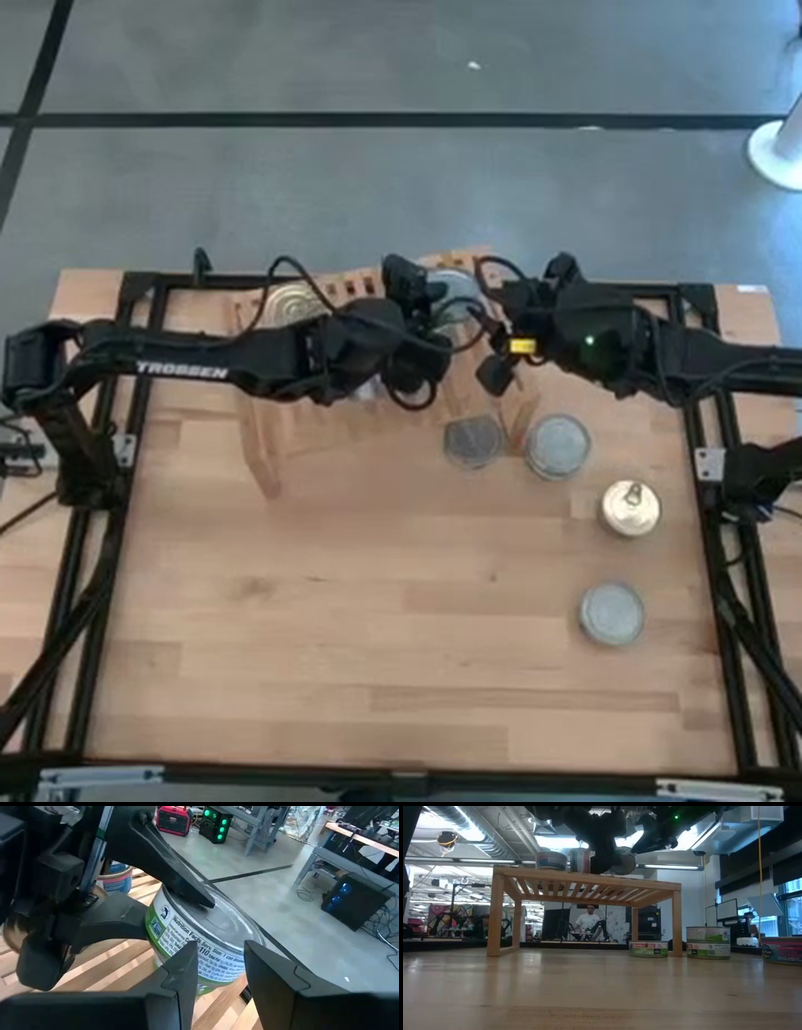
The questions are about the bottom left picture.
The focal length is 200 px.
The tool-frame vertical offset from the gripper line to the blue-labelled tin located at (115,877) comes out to 1.4 cm up.
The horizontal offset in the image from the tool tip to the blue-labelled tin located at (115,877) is 11.7 cm to the left.
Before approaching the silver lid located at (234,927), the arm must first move 1.3 cm to the right and 0.2 cm up.
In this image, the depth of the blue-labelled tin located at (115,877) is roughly 25.7 cm.
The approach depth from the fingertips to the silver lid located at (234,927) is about 2.8 cm.
